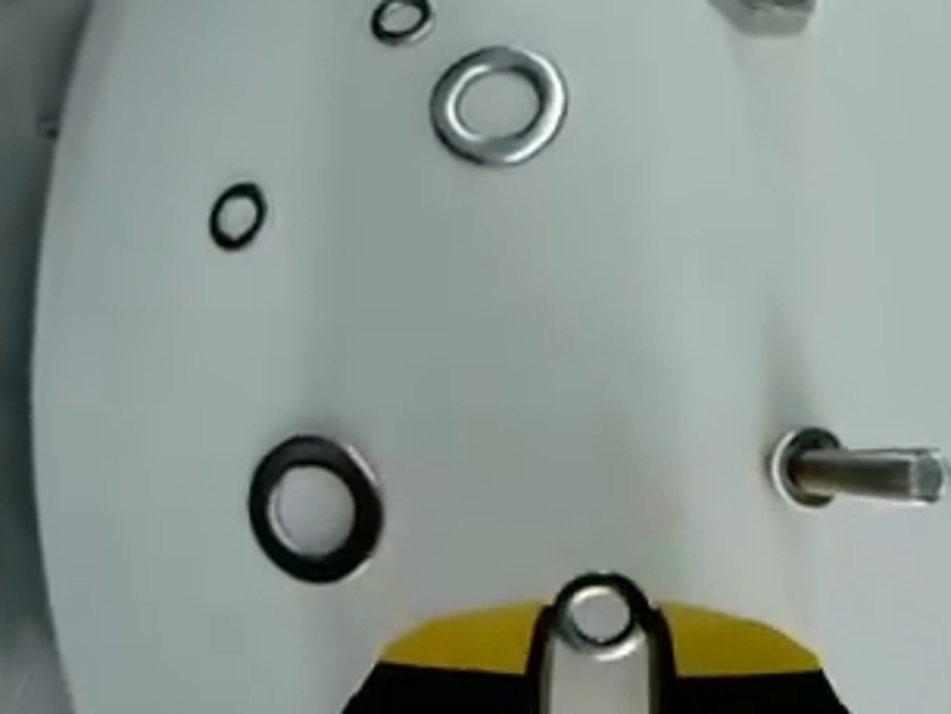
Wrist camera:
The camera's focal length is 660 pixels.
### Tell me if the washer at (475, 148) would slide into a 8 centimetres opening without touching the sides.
Yep.

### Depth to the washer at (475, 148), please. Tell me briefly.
The camera is separated from the washer at (475, 148) by 164 millimetres.

